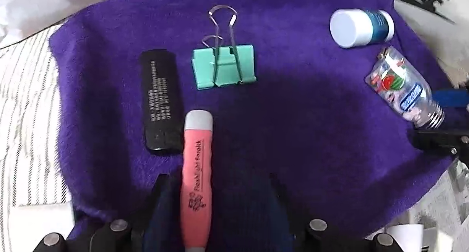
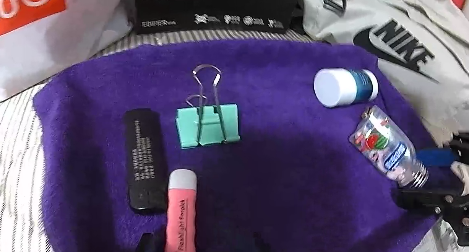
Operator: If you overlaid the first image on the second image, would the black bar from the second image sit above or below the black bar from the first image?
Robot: below
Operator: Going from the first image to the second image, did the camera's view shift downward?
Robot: no
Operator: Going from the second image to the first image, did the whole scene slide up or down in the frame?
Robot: up
